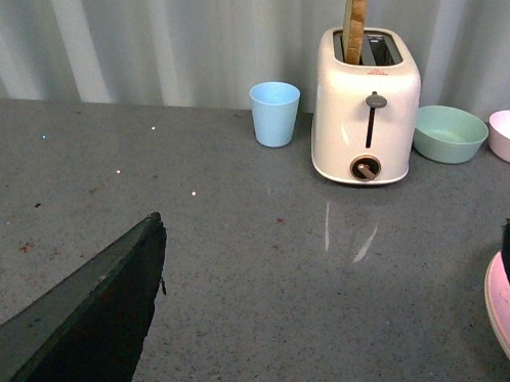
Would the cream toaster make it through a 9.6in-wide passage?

Yes

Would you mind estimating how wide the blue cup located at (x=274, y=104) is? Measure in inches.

3

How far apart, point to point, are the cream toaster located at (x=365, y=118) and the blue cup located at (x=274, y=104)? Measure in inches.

6

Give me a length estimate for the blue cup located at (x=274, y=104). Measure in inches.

4

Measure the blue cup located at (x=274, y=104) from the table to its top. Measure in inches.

3

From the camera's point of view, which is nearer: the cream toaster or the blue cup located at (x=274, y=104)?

cream toaster

